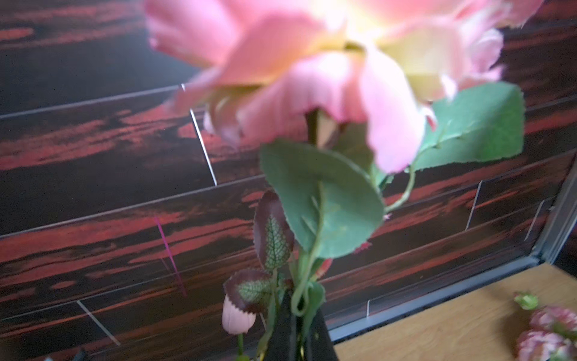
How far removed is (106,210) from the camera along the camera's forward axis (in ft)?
0.791

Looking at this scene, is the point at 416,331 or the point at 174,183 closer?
the point at 174,183

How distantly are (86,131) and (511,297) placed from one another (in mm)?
790

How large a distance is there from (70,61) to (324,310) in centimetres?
50.2

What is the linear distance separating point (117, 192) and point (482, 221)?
2.112 ft

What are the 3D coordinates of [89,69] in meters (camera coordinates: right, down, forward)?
(-0.193, -0.099, 0.189)

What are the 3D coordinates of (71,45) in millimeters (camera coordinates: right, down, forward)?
(-200, -115, 180)

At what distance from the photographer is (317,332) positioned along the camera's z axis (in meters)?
0.067

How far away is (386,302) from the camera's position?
46.1 centimetres

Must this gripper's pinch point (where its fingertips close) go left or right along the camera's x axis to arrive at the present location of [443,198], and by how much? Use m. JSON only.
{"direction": "right", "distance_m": 0.270}

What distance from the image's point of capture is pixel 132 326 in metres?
0.322

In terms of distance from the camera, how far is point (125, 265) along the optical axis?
275 mm

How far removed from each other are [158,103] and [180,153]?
53mm

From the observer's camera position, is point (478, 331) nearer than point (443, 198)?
No

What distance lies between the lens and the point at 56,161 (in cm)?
21.1

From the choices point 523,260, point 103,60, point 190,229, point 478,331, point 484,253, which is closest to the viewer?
point 103,60

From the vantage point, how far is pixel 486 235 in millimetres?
461

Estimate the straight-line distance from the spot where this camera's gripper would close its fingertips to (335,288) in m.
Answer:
0.348

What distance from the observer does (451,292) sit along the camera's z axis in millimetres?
480

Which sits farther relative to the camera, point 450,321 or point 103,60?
point 450,321

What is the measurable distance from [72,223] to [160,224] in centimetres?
9.0

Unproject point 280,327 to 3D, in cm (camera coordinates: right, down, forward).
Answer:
(-0.5, 4.7, 7.0)

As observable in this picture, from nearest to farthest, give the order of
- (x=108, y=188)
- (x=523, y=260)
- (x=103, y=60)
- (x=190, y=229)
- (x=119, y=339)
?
(x=103, y=60) < (x=108, y=188) < (x=190, y=229) < (x=119, y=339) < (x=523, y=260)

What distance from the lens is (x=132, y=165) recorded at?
22.9cm

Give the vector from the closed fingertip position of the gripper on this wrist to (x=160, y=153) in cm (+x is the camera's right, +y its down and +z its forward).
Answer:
(-15.5, -8.2, 13.6)

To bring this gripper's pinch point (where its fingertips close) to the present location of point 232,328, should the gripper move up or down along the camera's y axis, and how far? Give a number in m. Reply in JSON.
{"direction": "down", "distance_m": 0.083}

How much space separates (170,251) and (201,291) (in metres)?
0.090
